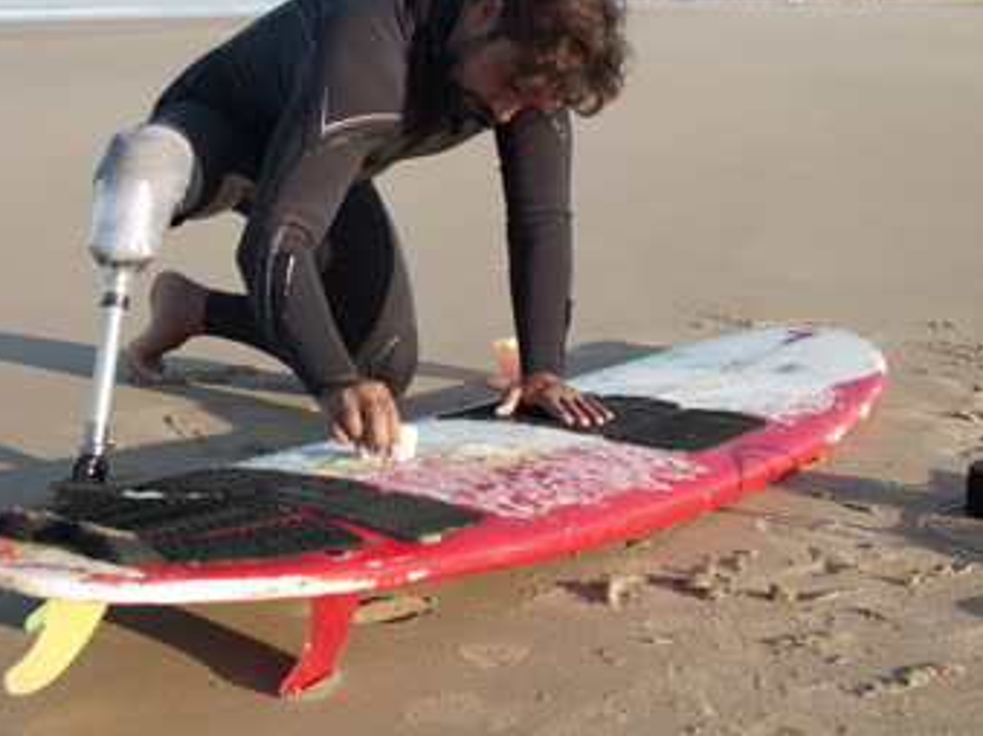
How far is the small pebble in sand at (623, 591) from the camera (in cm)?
243.4
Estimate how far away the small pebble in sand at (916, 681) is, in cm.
210.2
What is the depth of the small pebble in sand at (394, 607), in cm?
233.2
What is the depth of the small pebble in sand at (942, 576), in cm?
248.3
